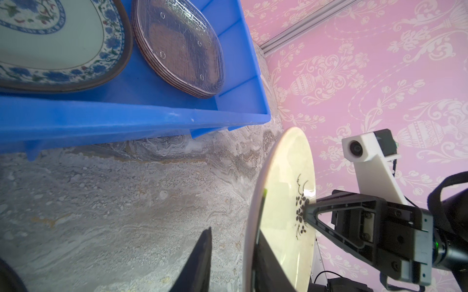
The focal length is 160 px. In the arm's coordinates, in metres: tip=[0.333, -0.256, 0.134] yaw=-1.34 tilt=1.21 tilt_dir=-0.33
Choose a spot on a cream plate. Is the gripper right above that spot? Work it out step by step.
Cream plate: at (286, 177)
Spot straight below the gripper: (130, 232)
Offset right in the image ≈ 0.070 m
Offset up in the image ≈ 0.044 m
Image right, in the arm's axes = (cos(yaw), sin(yaw)) = (cos(-1.34), sin(-1.34)) = (0.229, -0.973)
Image up, in the arm's axes = (-sin(yaw), cos(yaw)) = (0.973, 0.229)
Move = offset right × image right + offset up × image up = 0.070 × (0.229, -0.973) + 0.044 × (0.973, 0.229) = (0.059, -0.058) m
Goal = tip + move = (0.333, -0.256) + (0.059, -0.058) = (0.392, -0.314) m
Distance to move = √(0.059² + (-0.058)²) = 0.083 m
Lined up (within 0.02 m)? 0.083 ≥ 0.02, so no
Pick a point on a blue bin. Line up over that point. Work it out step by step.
Blue bin: at (134, 107)
Spot straight below the gripper: (130, 232)
Offset right in the image ≈ -0.059 m (as if seen from straight overhead; perspective puts the point's pixel right of the landing spot)
Offset up in the image ≈ 0.060 m
Image right, in the arm's axes = (cos(yaw), sin(yaw)) = (cos(-1.34), sin(-1.34)) = (0.229, -0.973)
Image up, in the arm's axes = (-sin(yaw), cos(yaw)) = (0.973, 0.229)
Move = offset right × image right + offset up × image up = -0.059 × (0.229, -0.973) + 0.060 × (0.973, 0.229) = (0.045, 0.071) m
Goal = tip + move = (0.333, -0.256) + (0.045, 0.071) = (0.378, -0.185) m
Distance to move = √(0.045² + 0.071²) = 0.084 m
Lined up before moving (within 0.02 m)? 0.084 ≥ 0.02, so no
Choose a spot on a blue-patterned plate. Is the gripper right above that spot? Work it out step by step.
Blue-patterned plate: at (65, 44)
Spot straight below the gripper: (130, 232)
Offset right in the image ≈ -0.095 m
Offset up in the image ≈ 0.131 m
Image right, in the arm's axes = (cos(yaw), sin(yaw)) = (cos(-1.34), sin(-1.34)) = (0.229, -0.973)
Image up, in the arm's axes = (-sin(yaw), cos(yaw)) = (0.973, 0.229)
Move = offset right × image right + offset up × image up = -0.095 × (0.229, -0.973) + 0.131 × (0.973, 0.229) = (0.106, 0.122) m
Goal = tip + move = (0.333, -0.256) + (0.106, 0.122) = (0.439, -0.134) m
Distance to move = √(0.106² + 0.122²) = 0.162 m
Lined up (within 0.02 m)? 0.162 ≥ 0.02, so no
